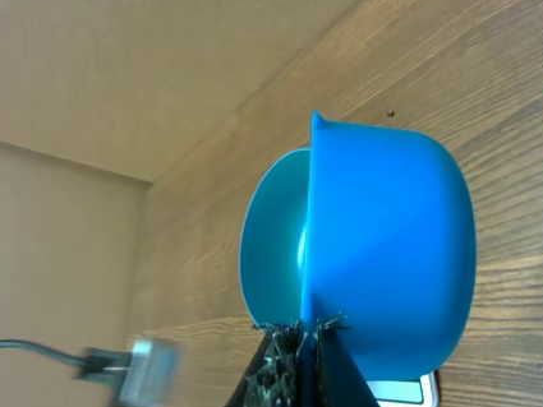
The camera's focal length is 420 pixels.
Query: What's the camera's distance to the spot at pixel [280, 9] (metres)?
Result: 0.552 m, roughly.
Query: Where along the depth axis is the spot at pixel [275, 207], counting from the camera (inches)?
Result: Estimated at 17.2 in.
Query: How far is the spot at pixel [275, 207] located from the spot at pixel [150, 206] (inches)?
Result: I get 28.5 in.
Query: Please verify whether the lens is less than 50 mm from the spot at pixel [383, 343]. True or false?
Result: false
